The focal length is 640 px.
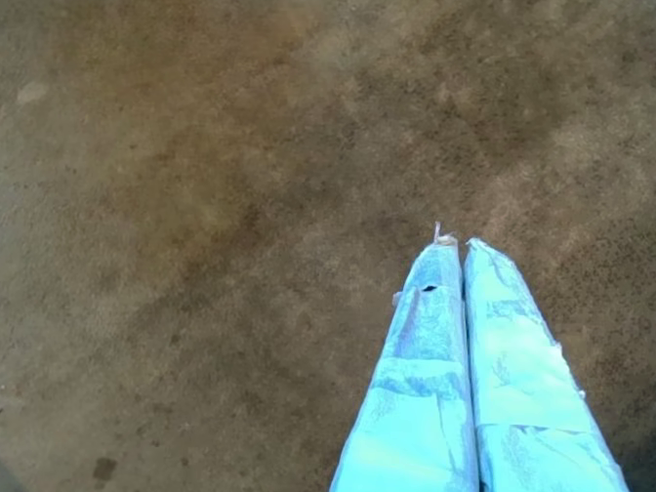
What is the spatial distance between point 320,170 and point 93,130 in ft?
0.68

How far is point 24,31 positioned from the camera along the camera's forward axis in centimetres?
60.7

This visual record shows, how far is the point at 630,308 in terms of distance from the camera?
0.53 metres

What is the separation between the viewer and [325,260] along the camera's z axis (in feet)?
1.85

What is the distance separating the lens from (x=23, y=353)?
1.963 ft

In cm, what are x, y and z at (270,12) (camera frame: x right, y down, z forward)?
(-4.7, -20.4, 57.8)

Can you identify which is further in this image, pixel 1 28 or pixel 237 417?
pixel 1 28

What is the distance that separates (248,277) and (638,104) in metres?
0.38

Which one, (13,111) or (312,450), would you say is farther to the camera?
(13,111)

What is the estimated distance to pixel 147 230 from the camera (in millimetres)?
586

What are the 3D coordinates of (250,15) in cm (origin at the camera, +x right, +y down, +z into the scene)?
(-6.5, -20.2, 58.0)

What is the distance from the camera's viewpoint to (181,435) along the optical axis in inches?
22.68

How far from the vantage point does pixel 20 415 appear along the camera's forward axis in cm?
59.7

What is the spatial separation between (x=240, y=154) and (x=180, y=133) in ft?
0.19

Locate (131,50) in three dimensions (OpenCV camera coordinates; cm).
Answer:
(-17.1, -17.2, 59.4)

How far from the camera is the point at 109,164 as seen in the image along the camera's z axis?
1.945 feet

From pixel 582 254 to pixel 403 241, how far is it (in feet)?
0.52

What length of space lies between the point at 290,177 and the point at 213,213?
0.08 metres

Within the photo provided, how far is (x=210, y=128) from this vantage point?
1.908 ft

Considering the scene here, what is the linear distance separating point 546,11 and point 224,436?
1.551 feet

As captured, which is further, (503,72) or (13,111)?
(13,111)
